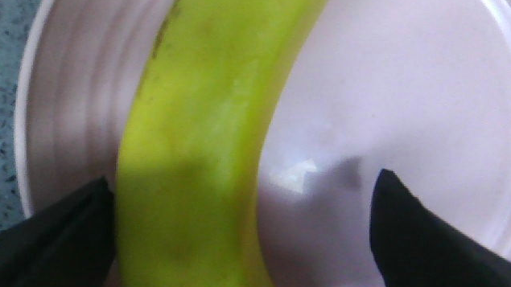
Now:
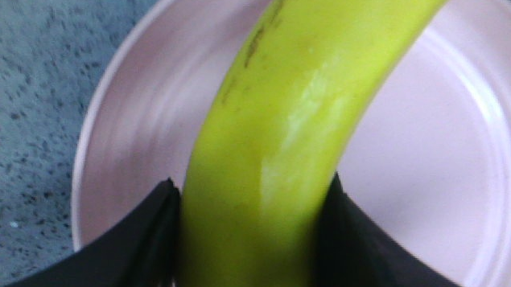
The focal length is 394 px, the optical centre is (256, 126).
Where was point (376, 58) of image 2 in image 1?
moved
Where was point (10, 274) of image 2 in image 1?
out of view
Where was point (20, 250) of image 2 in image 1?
out of view
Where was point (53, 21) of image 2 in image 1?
out of view
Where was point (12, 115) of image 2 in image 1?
out of view
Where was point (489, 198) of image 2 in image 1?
out of view
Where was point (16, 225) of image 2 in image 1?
out of view
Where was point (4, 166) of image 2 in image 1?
out of view
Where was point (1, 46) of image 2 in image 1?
out of view
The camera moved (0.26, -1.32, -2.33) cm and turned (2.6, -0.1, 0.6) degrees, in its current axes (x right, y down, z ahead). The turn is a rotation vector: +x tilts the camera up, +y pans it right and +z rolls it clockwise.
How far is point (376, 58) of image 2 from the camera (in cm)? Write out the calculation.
Match in image 1: it moved, so can't triangulate
Depth by eye ≈ 9.8 cm
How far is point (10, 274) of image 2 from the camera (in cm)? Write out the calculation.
Match in image 1: out of view, so can't triangulate
Depth by eye ≈ 15.8 cm
